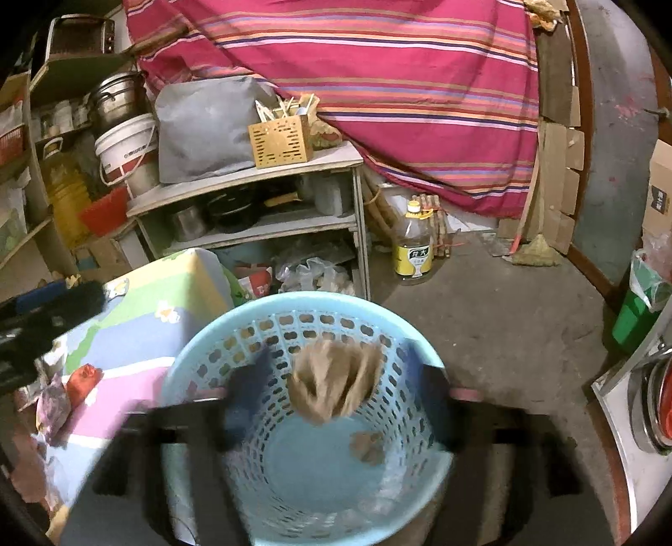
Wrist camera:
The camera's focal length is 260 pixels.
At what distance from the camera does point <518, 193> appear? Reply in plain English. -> Seen from the camera, point <518, 193> lies at a depth of 1.049 m.
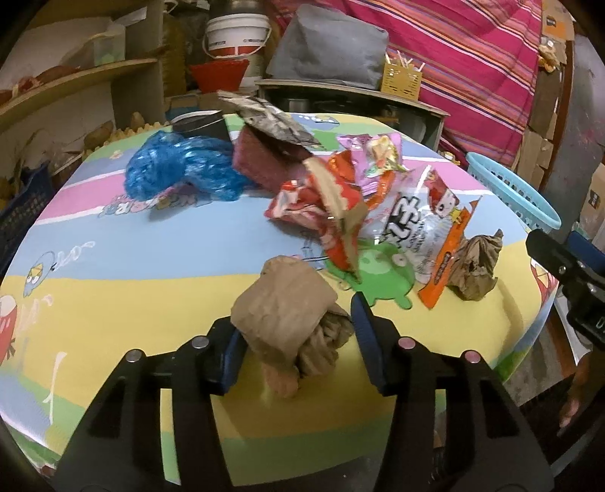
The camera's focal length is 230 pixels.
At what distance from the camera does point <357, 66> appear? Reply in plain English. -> Seen from the camera, point <357, 66> lies at a depth of 0.705 m.
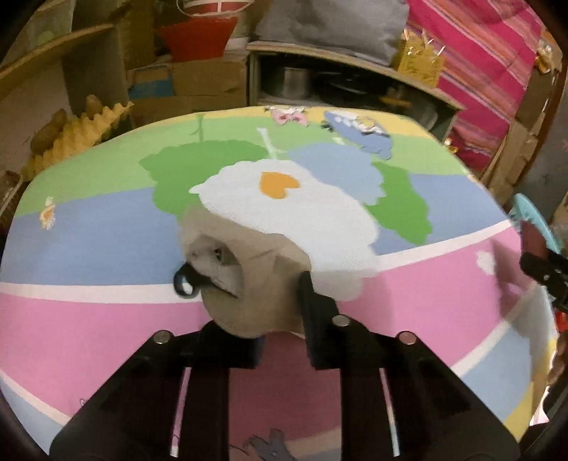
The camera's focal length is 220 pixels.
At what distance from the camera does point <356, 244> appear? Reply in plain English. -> Seen from the camera, point <356, 244> lies at a depth of 0.155 m.
